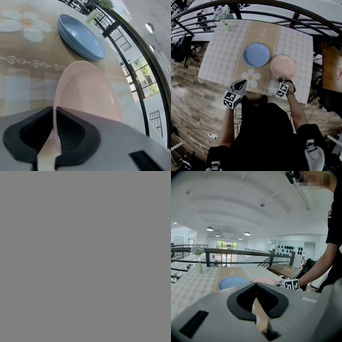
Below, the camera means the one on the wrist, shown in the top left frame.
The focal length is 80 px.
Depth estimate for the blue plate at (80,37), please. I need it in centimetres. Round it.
Approximately 33 cm.
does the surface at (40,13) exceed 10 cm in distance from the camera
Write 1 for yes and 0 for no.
1
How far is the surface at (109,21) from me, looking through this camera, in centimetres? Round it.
It's roughly 406 cm from the lens.
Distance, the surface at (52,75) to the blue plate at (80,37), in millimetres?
Estimated: 263 mm.
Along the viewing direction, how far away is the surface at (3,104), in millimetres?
It's about 78 mm away.
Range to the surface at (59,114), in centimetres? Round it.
Depth: 10 cm.
